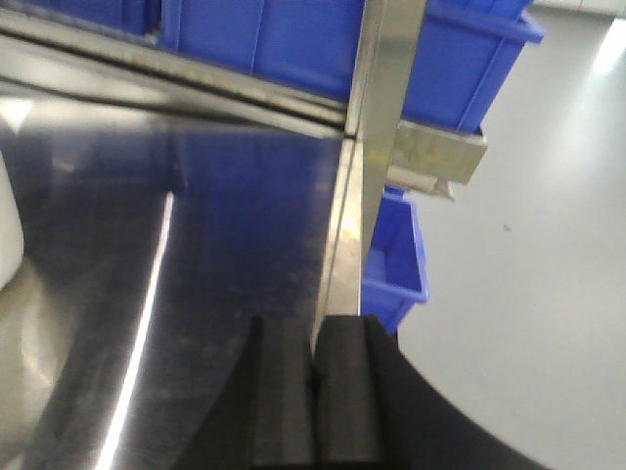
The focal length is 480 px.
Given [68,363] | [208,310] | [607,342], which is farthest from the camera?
[607,342]

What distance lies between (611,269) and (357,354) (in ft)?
6.905

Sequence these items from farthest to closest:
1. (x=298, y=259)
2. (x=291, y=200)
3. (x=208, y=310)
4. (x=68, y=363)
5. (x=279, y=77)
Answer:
(x=279, y=77), (x=291, y=200), (x=298, y=259), (x=208, y=310), (x=68, y=363)

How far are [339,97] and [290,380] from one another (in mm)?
543

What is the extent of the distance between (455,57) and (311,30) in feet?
0.586

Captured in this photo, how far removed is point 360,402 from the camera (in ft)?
0.285

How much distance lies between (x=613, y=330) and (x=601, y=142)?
149.4 centimetres

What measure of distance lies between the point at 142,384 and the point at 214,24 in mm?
450

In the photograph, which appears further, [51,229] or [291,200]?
[291,200]

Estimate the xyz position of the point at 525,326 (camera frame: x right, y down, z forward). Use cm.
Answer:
(66.9, 33.8, 152.9)

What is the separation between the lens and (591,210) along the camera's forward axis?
84.90 inches

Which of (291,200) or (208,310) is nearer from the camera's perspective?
(208,310)

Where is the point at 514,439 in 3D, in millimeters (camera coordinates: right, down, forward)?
(515, 564, 1248)

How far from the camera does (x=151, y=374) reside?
0.290 m

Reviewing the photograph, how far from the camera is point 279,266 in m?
0.395

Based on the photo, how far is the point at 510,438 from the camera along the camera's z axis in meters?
1.250

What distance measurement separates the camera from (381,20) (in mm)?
488

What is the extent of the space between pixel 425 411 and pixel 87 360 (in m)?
0.267

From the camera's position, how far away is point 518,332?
1509 millimetres

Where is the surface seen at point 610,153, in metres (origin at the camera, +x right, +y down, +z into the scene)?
(1.618, -0.357, 2.648)

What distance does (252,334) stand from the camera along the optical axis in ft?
0.349

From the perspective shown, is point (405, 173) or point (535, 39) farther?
point (405, 173)

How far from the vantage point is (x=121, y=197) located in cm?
43.8
